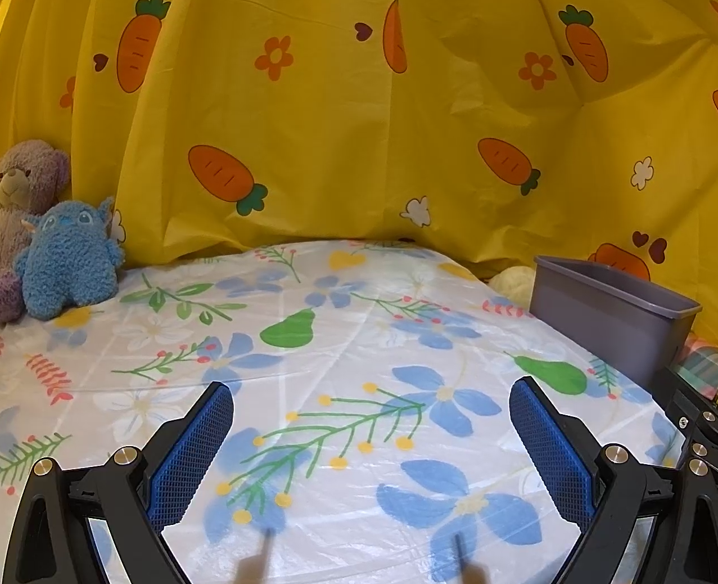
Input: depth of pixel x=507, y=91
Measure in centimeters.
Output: around 56.2 centimeters
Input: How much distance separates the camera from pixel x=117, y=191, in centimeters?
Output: around 43.4 centimeters
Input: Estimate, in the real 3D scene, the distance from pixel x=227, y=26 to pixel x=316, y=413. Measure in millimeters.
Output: around 606 millimeters
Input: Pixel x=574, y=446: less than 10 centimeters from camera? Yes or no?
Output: yes
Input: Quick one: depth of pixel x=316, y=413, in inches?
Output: around 10.2 inches
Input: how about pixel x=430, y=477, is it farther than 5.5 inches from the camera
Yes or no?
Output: yes
